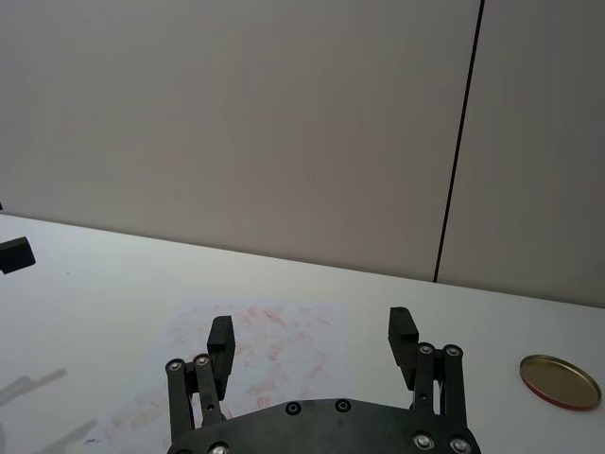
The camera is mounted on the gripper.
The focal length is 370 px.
In this picture, how far from the camera is point x=98, y=60, in millimetres? Format: JSON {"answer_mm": 542}
Say the depth of point x=385, y=365. [millimetres] Format: JSON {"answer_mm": 374}
depth of point x=229, y=295
[millimetres] Format: JSON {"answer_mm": 479}
From the camera, how far is point x=300, y=16, in millimetres? Format: JSON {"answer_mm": 461}
Is point x=549, y=175 out past 340 mm from the camera? Format: JSON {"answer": true}
Let me know the depth of point x=318, y=223. [millimetres] Format: JSON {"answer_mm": 564}
Length of the straight line joining point x=385, y=365 and point x=549, y=175, in millimetres? Format: JSON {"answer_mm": 310}
How far would I have to move to get from point x=70, y=260 to point x=229, y=295 in a straight line, in millimetres? Format: JSON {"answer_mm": 264}
